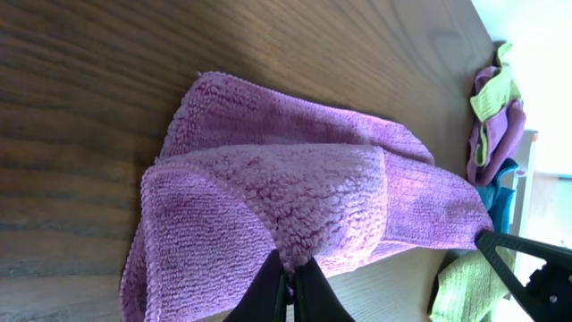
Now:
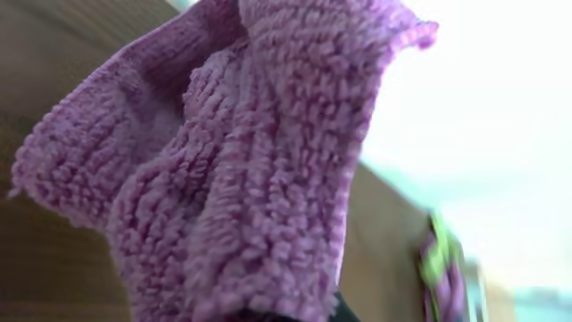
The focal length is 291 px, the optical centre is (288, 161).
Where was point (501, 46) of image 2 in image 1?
out of view
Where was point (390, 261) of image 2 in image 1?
[436, 65]
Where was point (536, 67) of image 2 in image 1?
out of view
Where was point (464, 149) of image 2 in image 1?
out of view
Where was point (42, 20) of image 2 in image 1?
out of view
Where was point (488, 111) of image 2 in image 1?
out of view
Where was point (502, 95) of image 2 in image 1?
out of view
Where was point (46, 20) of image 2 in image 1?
out of view
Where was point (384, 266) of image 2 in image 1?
[428, 67]
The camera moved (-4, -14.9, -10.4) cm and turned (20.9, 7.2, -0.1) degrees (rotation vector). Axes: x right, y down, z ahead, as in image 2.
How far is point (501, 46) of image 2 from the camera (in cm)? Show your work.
Match in image 1: out of view, so can't triangulate
Estimated depth ≈ 29.6 cm
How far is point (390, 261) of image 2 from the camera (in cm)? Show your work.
Match in image 1: (436, 65)
Lens distortion: small
With the camera's turn undone = (436, 65) rotated by (-20.9, -7.2, 0.1) degrees = (387, 177)
Parallax in y = 177 - 261 = -84 px
Pixels from centre = 177 - 161 = 16 px
Depth = (focal length * move down - pixels from centre * move ahead) / parallax = (291 * (-14.9) - 16 * (-10.4)) / (-84) = (-4335.9 - (-166.4)) / (-84) = -4169.5 / (-84) = 49.6 cm
